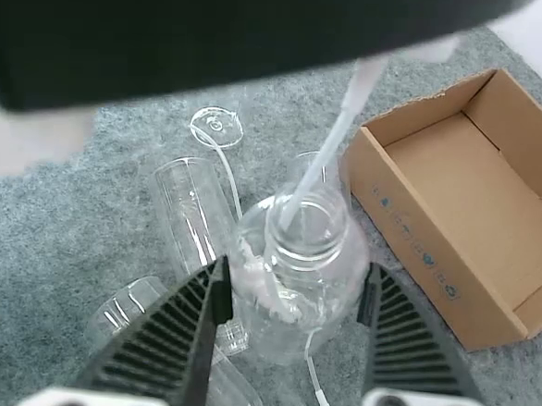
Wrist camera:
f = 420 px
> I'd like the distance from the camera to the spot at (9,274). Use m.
0.240
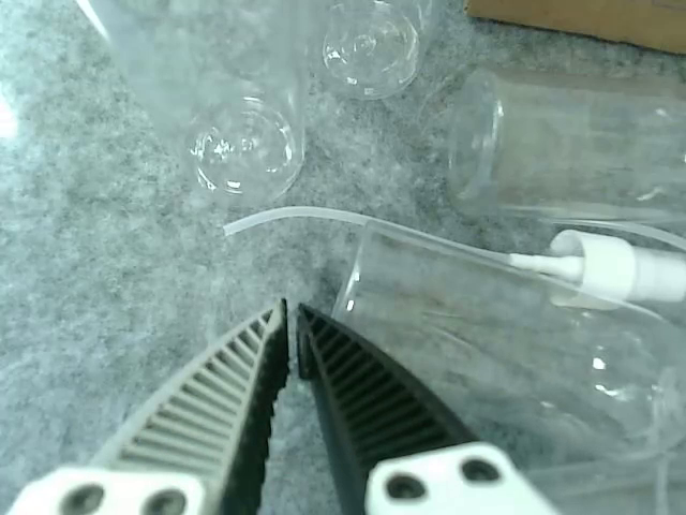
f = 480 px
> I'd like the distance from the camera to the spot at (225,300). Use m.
0.153
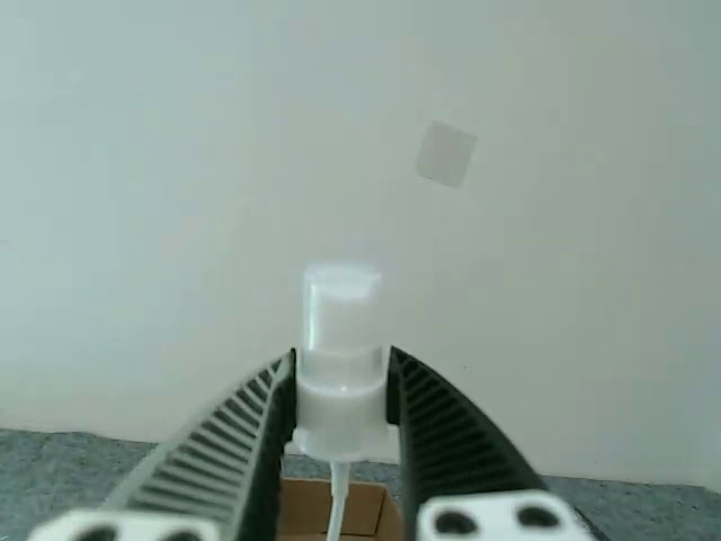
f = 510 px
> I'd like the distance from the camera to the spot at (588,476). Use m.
0.705
